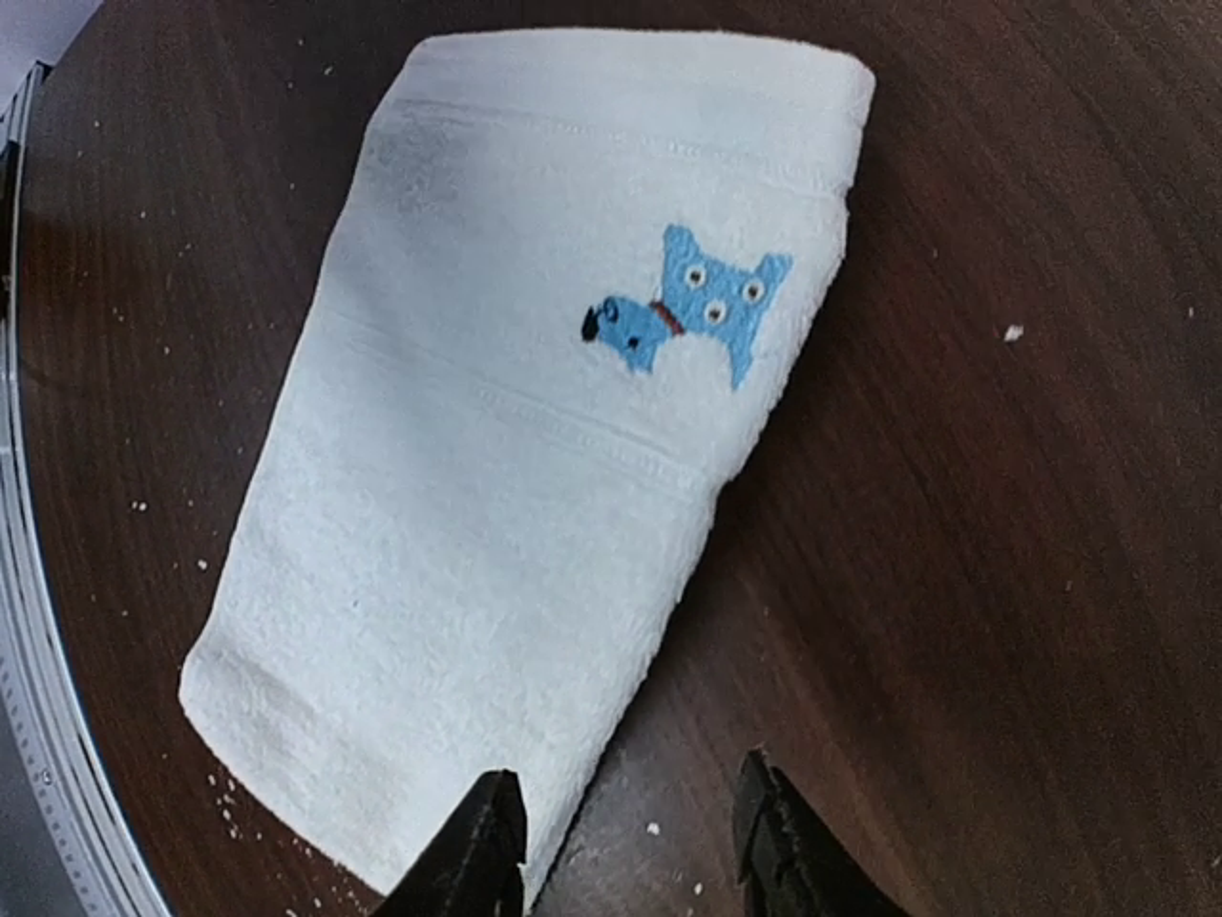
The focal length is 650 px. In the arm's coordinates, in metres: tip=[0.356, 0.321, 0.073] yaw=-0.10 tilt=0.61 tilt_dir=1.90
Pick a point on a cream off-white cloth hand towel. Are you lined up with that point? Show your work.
Cream off-white cloth hand towel: pixel (587, 247)
Where the gripper would land, going straight down: (698, 710)
Gap right in the picture ≈ -0.021 m
Gap up in the picture ≈ 0.112 m
Picture right, in the arm's axes = (cos(yaw), sin(yaw)) = (cos(-0.10), sin(-0.10)) = (0.995, -0.100)
Picture up, in the arm's axes = (-sin(yaw), cos(yaw)) = (0.100, 0.995)
Move = gap right × picture right + gap up × picture up = -0.021 × (0.995, -0.100) + 0.112 × (0.100, 0.995) = (-0.010, 0.114) m
New position = tip + move = (0.356, 0.321) + (-0.010, 0.114) = (0.346, 0.435) m
Length of the move = √((-0.010)² + 0.114²) = 0.114 m
Lined up (within 0.02 m)? 0.114 ≥ 0.02, so no
